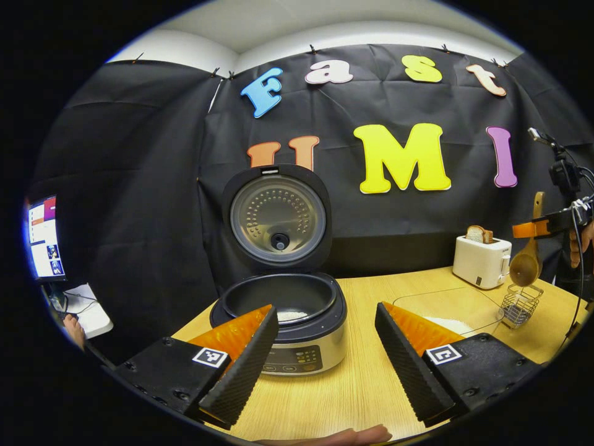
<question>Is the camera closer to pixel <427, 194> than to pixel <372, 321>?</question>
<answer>No.</answer>
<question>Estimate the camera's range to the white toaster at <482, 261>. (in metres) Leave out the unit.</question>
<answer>0.355</answer>
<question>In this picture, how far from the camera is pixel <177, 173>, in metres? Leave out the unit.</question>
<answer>0.757</answer>
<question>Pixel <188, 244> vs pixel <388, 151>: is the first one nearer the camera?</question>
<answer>No.</answer>
